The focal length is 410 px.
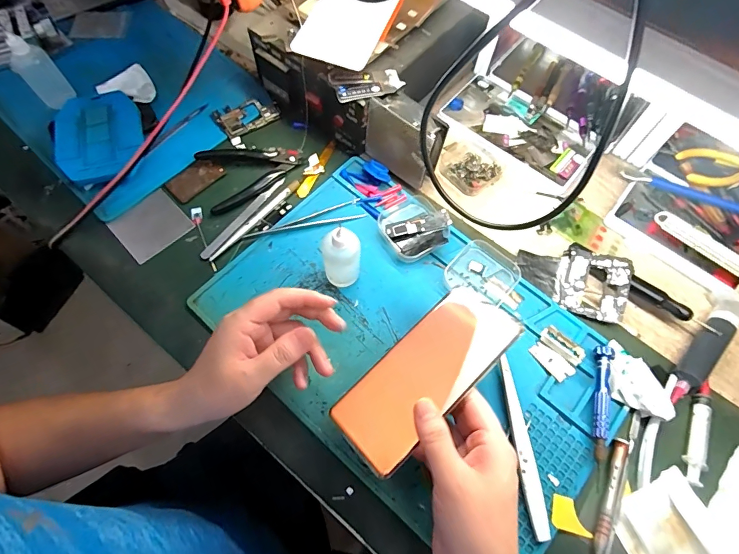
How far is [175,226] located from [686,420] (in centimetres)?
53.2

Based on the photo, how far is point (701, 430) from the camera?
1.195 ft

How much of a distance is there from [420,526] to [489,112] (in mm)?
464

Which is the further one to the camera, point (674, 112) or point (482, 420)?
point (674, 112)

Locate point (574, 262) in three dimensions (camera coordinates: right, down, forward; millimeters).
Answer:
(212, -15, 425)

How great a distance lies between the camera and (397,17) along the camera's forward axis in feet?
1.395

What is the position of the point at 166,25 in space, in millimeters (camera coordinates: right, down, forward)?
(-280, -347, 566)

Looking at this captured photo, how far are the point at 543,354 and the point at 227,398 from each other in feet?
0.942

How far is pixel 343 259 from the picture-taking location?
1.206 feet

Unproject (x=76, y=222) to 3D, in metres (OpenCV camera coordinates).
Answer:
(-0.306, -0.057, 0.427)

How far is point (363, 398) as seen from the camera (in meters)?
0.343

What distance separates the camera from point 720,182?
44.4 cm

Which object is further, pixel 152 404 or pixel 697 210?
pixel 697 210

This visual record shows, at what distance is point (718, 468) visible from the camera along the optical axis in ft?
1.169

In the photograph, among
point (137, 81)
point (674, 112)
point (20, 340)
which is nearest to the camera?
point (674, 112)

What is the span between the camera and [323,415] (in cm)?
36.5

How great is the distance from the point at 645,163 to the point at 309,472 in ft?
1.639

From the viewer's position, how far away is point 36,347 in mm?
1134

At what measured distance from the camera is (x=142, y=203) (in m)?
0.454

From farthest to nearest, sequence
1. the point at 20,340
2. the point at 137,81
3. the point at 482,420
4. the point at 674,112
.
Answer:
1. the point at 20,340
2. the point at 137,81
3. the point at 674,112
4. the point at 482,420

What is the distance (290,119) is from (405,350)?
31.8cm

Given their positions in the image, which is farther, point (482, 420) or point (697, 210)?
point (697, 210)

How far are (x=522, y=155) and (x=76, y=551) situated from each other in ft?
1.771
